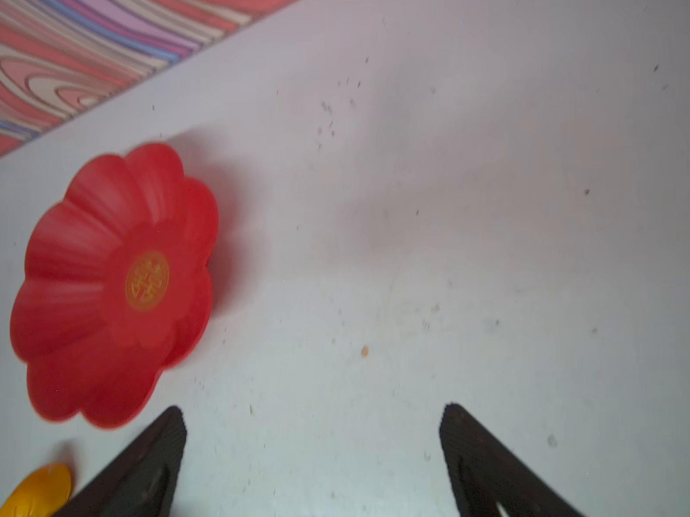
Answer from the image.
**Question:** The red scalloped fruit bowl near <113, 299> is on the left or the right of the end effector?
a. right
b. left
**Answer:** b. left

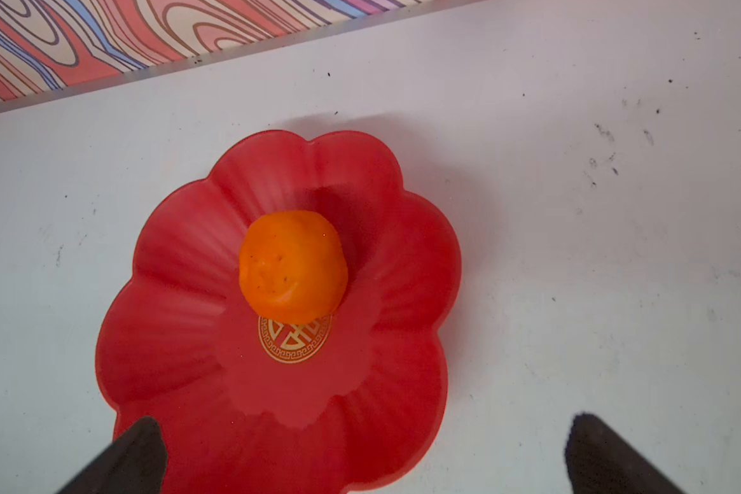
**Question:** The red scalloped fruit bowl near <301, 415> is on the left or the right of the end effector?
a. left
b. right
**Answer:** a. left

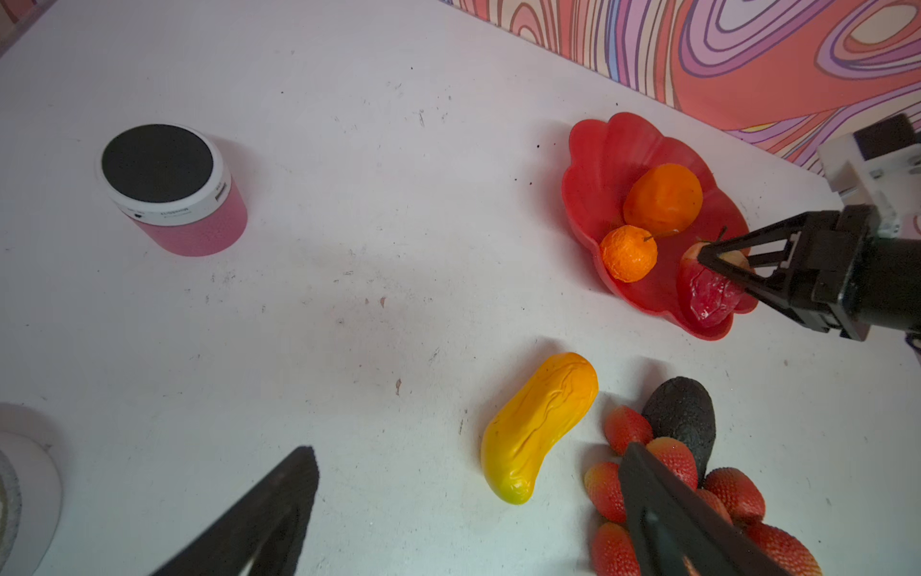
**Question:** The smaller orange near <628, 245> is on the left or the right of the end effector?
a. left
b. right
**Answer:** b. right

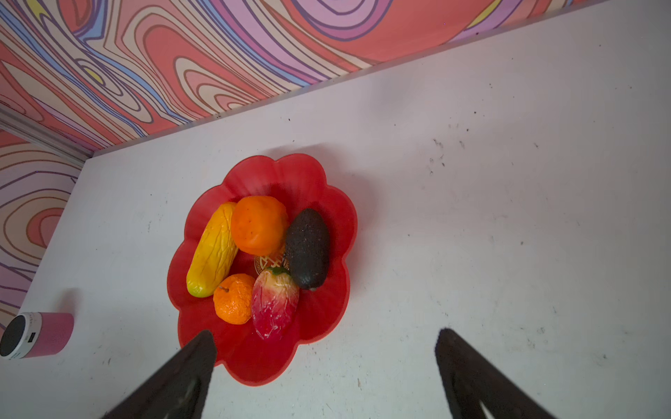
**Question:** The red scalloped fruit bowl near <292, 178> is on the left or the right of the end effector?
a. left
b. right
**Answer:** a. left

